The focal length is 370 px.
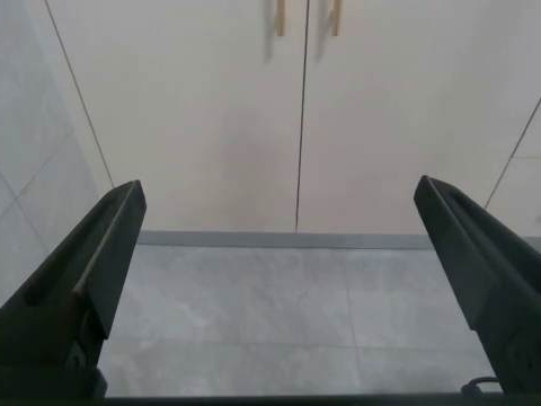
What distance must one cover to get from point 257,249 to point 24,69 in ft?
2.239

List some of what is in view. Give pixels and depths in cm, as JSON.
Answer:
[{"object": "double-door cabinet", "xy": [301, 102], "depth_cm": 66.5}]

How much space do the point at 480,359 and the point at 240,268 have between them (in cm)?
58.3

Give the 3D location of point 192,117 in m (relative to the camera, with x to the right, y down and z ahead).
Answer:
(-0.149, -0.161, 0.690)

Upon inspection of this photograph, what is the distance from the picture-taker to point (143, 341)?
2.709ft

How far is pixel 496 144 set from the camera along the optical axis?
71.5 cm

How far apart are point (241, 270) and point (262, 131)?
424 mm

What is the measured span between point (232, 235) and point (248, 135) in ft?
1.206

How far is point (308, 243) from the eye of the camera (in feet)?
3.355

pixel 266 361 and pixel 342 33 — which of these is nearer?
pixel 342 33

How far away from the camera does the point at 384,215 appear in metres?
0.858

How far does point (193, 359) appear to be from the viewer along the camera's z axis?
793mm

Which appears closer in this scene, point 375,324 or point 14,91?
point 14,91

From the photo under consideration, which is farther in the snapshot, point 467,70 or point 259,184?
point 259,184

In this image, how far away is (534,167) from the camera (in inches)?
29.62

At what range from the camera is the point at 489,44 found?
591 millimetres

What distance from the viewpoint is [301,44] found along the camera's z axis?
0.596 metres

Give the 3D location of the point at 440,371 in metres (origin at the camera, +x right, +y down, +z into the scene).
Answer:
(0.353, 0.352, 0.772)
